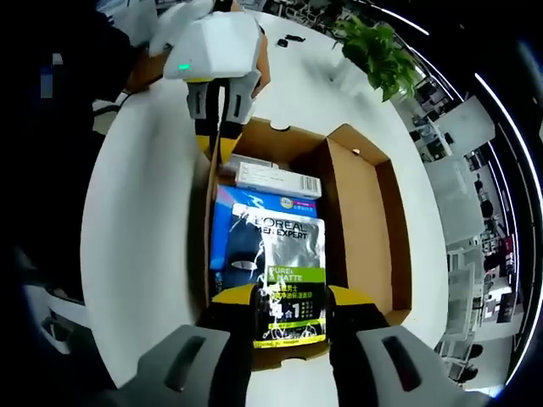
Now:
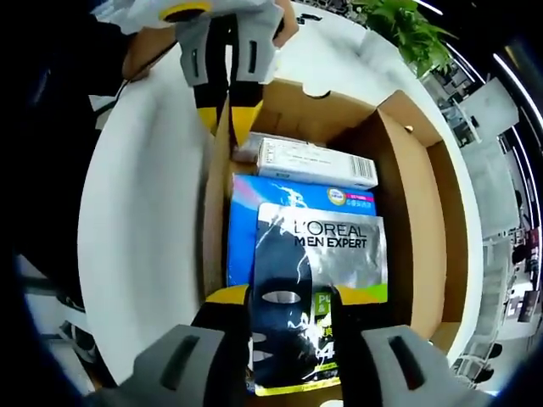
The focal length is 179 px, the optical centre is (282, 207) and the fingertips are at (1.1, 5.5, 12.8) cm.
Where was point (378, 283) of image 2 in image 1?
[316, 266]
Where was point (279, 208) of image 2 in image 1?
[246, 207]
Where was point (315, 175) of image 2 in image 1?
[272, 188]
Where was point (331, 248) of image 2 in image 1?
[279, 236]
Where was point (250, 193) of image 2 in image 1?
[228, 197]
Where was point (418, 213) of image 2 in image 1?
[354, 220]
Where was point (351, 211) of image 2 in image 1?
[297, 213]
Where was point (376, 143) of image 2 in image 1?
[323, 165]
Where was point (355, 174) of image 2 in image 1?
[303, 188]
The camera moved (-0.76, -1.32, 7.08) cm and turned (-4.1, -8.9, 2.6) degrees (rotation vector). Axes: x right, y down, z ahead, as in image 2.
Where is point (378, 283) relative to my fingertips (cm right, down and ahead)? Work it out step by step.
In image 1: (316, 266)
Lens distortion: too large to triangulate
Depth ≈ 13.5 cm
Right of the camera ≈ 8.6 cm
Down from the camera ≈ 6.9 cm
From the fingertips = (right, down, depth) − fingertips = (8.6, 6.9, 13.5) − (1.1, 5.5, 12.8) = (7.5, 1.4, 0.7) cm
Between the fingers? no
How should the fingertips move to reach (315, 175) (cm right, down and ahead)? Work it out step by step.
In image 1: (272, 188)
Lens distortion: too large to triangulate
Depth ≈ 14.7 cm
Right of the camera = (x − centre x) × depth ÷ focal length = (315 − 282) × 14.7 ÷ 179 = 2.7 cm
Down from the camera = (y − centre y) × depth ÷ focal length = (175 − 207) × 14.7 ÷ 179 = -2.6 cm
From the fingertips = (right, down, depth) − fingertips = (2.7, -2.6, 14.7) − (1.1, 5.5, 12.8) = (1.6, -8.1, 1.9) cm
Between the fingers? no
